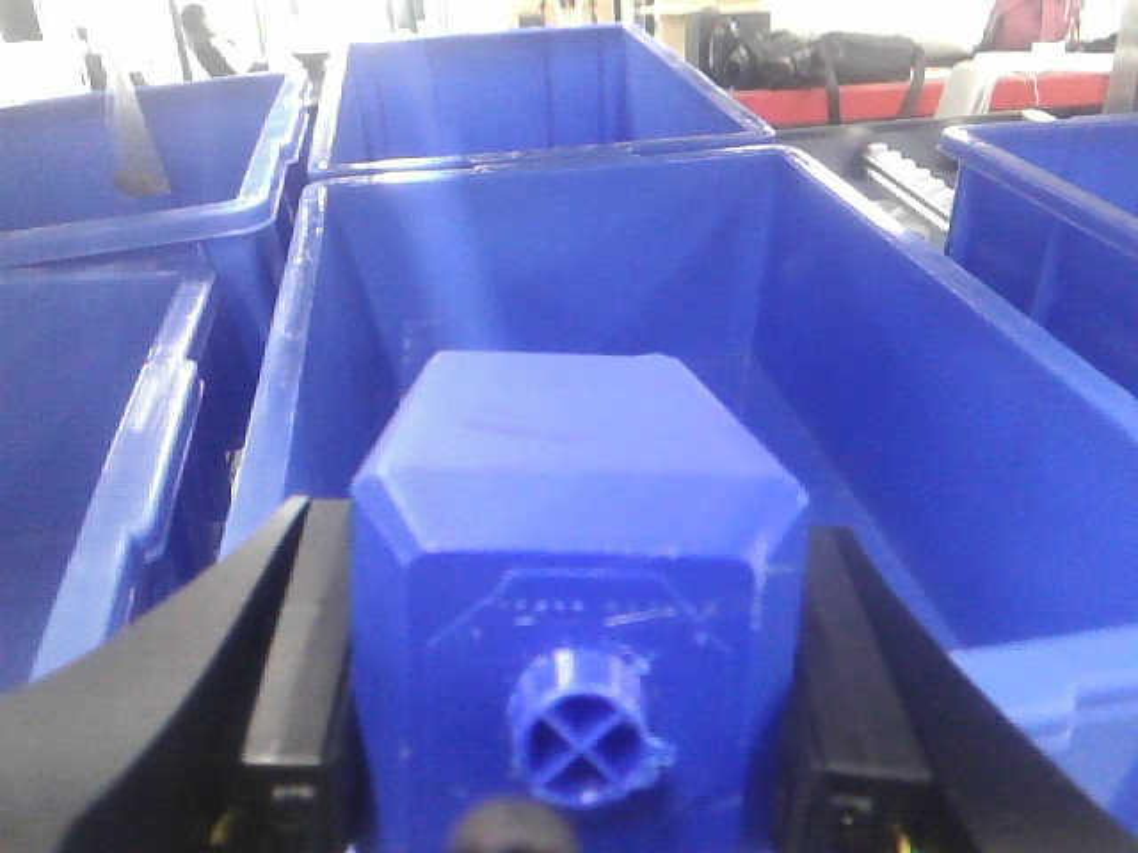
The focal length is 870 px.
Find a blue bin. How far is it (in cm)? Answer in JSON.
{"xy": [448, 102], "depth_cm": 103.6}
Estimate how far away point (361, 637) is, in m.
0.08
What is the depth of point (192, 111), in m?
0.78
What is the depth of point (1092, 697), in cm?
24.5
